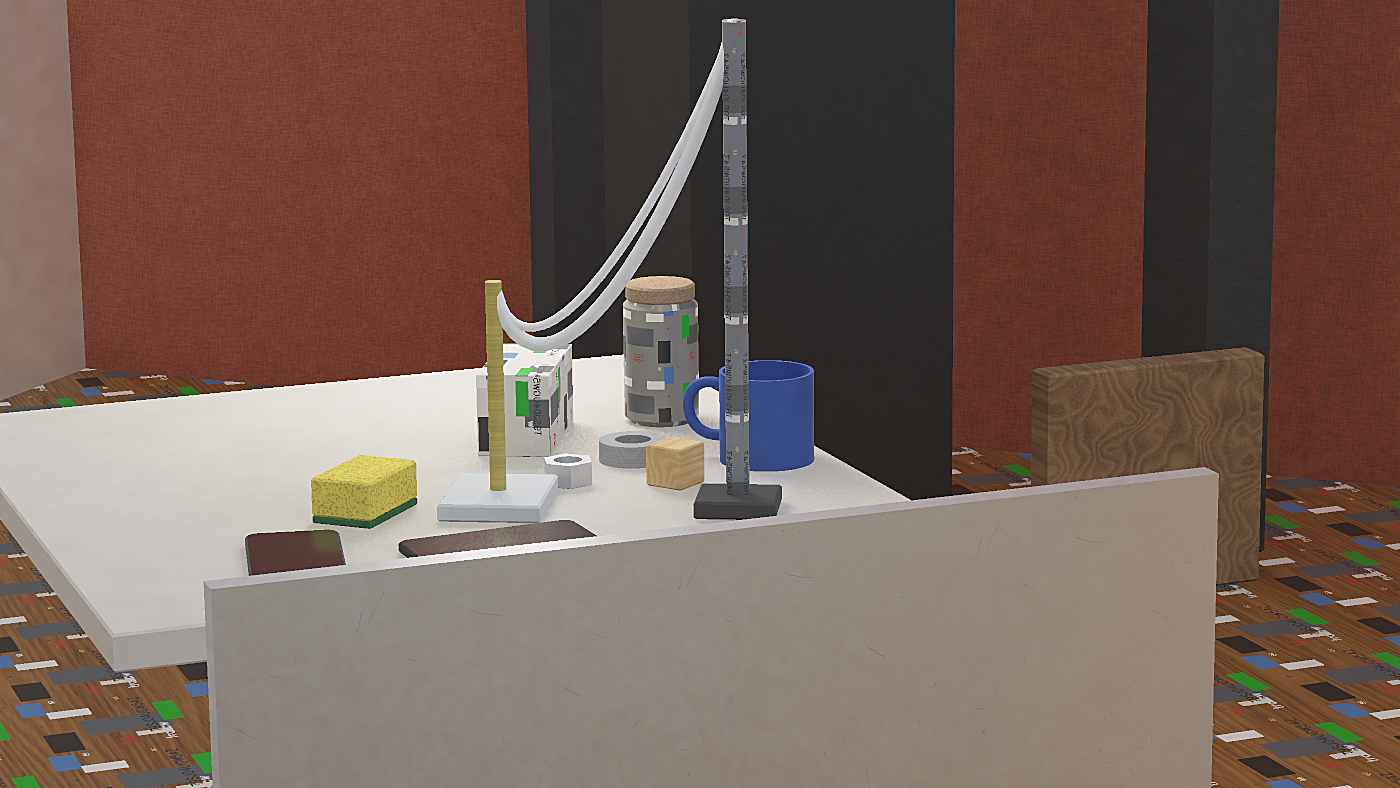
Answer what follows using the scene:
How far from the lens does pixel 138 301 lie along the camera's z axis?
6.256 metres

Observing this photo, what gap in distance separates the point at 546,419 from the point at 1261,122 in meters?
2.110

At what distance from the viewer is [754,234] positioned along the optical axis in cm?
463.7

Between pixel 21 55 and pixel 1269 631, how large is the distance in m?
2.569

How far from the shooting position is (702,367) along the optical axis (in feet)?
15.254

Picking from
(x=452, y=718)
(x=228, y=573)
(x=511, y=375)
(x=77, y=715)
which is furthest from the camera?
(x=77, y=715)

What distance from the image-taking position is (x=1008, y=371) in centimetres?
562.6

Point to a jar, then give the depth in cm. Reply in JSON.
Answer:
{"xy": [659, 349], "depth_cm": 314.1}

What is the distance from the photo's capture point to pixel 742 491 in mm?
2865

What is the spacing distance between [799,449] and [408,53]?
10.000 ft

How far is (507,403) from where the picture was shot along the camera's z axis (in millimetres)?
3052

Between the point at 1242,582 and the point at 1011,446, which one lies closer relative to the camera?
the point at 1242,582

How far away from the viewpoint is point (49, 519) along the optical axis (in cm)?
287.3

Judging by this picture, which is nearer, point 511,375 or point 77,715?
point 511,375

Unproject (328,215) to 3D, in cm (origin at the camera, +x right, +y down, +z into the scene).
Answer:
(-65.1, -31.3, 606.3)

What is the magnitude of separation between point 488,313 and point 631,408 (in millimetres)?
341

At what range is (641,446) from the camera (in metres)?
3.016

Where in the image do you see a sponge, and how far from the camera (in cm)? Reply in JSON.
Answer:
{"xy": [364, 491], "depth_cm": 282.7}

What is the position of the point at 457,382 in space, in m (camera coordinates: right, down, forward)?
(-0.235, -0.011, 3.351)
